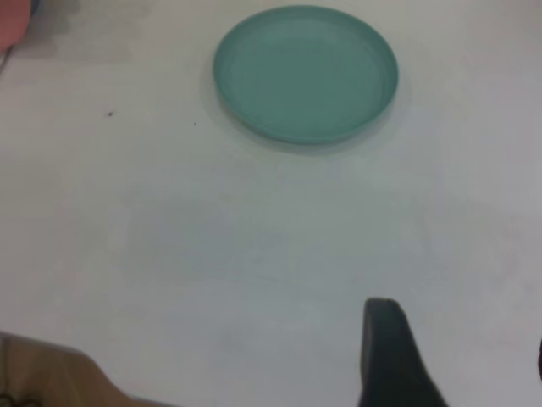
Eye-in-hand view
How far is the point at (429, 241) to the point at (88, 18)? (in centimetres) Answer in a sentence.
distance from the point at (429, 241) to the point at (88, 18) is roughly 48.3 centimetres
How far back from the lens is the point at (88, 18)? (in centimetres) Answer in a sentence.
The camera depth at the point at (88, 18) is 64.1 centimetres.
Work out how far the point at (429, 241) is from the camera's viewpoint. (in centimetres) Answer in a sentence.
The distance from the camera to the point at (429, 241) is 48.2 centimetres.
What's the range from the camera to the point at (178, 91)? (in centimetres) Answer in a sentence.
The point at (178, 91) appears at a camera distance of 57.7 centimetres.
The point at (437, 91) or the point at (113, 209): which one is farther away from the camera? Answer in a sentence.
Of the pair the point at (437, 91) and the point at (113, 209), the one farther out is the point at (437, 91).
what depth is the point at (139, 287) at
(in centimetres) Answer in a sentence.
The camera is separated from the point at (139, 287) by 45.9 centimetres.
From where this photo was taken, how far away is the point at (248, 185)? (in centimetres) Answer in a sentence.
The camera sees the point at (248, 185) at a depth of 51.5 centimetres.
